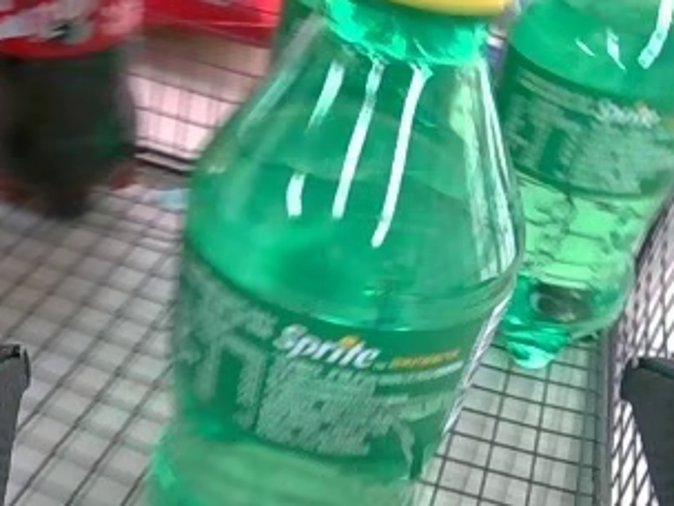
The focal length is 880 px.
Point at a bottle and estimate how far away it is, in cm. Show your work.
Location: (349, 269)
Edges: (185, 222), (515, 266)
Size in the image = √((515 − 185)² + (266 − 222)²) = 333 px
Physical size ≈ 5.9 cm
Distance = focal length × physical size / size in the image = 880 × 5.9 / 333 = 15.6 cm
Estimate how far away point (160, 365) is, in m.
0.28
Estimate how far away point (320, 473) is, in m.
0.17
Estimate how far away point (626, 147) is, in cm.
24.3
